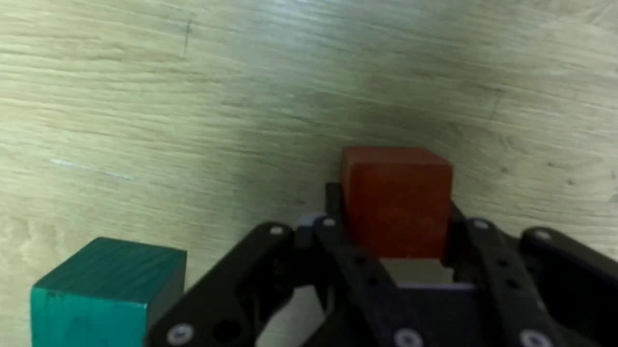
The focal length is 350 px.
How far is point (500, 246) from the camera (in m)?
0.11
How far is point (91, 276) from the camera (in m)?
0.16
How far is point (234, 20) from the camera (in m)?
0.17
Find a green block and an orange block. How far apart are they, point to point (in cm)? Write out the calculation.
Green block: pixel (110, 290), depth ≈ 15.5 cm
Orange block: pixel (396, 177), depth ≈ 13.5 cm
Gap in the image plane ≈ 13.0 cm
Depth gap = 15.5 - 13.5 = 2.0 cm
Total distance = sqrt(gap in the image plane^2 + depth gap^2) = sqrt(13.0^2 + 2.0^2) = 13.2 cm
